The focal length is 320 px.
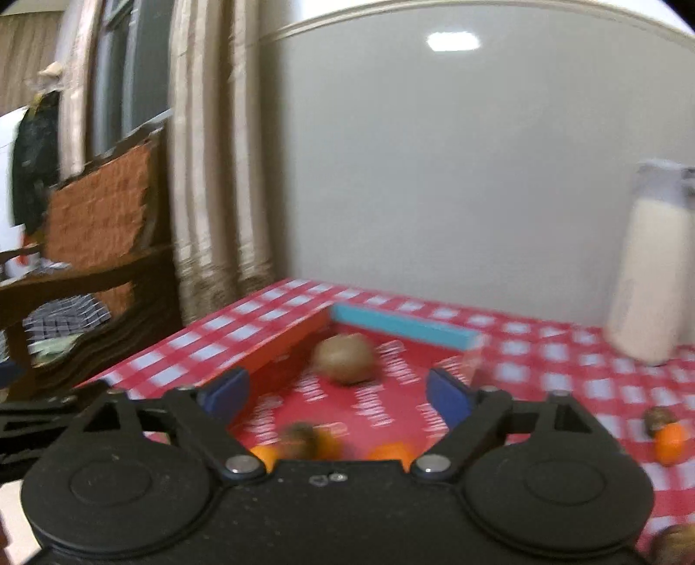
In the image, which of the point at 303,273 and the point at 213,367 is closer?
the point at 213,367

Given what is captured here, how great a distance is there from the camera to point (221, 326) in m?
0.442

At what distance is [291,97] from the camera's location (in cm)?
56.7

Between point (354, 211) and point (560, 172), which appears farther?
point (354, 211)

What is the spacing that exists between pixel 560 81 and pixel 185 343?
0.673 m

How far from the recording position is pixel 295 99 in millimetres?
564

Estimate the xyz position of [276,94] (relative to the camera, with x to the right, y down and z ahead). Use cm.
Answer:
(-13.2, -42.0, 58.0)

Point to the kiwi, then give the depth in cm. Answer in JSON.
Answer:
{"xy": [345, 359], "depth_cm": 30.1}

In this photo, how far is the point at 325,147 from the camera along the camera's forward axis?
1.867 ft

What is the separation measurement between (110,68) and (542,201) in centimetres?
212.2

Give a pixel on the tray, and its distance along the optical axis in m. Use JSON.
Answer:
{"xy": [404, 326], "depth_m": 0.330}

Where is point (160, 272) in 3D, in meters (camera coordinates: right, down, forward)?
(-0.419, -0.053, 0.676)

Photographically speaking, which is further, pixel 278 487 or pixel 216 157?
pixel 216 157

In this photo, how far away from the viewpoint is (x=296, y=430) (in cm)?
19.8

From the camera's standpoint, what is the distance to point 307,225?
2.120 feet

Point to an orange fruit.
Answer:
(671, 441)

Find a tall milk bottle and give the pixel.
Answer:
(647,278)

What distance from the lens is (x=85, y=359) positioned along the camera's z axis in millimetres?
546

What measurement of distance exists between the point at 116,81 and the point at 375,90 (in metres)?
1.742

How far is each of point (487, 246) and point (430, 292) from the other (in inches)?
5.21

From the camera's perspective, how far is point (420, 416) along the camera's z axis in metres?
0.267
